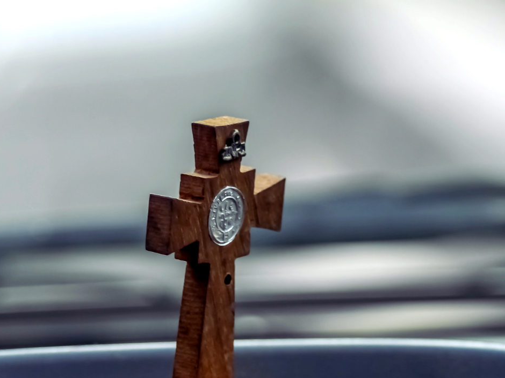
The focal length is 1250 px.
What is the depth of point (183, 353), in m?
0.323
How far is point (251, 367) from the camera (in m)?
0.358
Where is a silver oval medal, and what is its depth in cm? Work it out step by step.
Location: (226, 215)
Edges: (220, 245), (231, 187)
Size in the image = sqrt((231 - 220)^2 + (245 - 187)^2) = 59 px
Actual size: about 1.5 cm
Depth = focal length * actual size / size in the image = 1250 * 1.5 / 59 = 31.8 cm
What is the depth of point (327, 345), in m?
0.357
